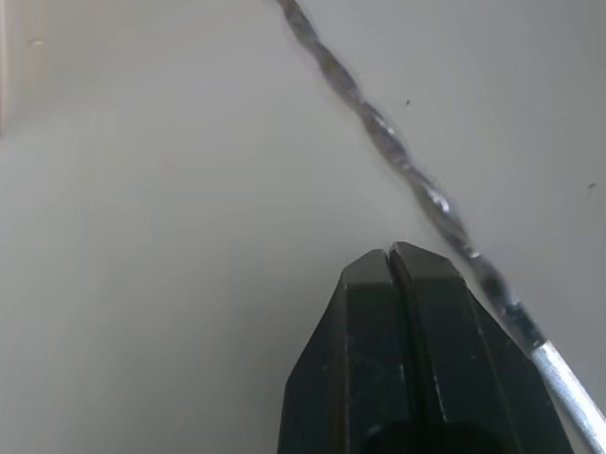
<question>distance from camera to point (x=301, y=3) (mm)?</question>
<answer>The depth is 132 mm.</answer>
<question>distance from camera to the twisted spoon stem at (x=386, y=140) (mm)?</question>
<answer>The depth is 112 mm.</answer>
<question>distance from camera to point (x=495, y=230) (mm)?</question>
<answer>The depth is 100 mm.</answer>
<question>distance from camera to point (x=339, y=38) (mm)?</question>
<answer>The depth is 125 mm.</answer>
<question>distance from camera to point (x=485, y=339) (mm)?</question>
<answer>The depth is 64 mm.</answer>
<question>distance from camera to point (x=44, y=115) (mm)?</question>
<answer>The depth is 131 mm.</answer>
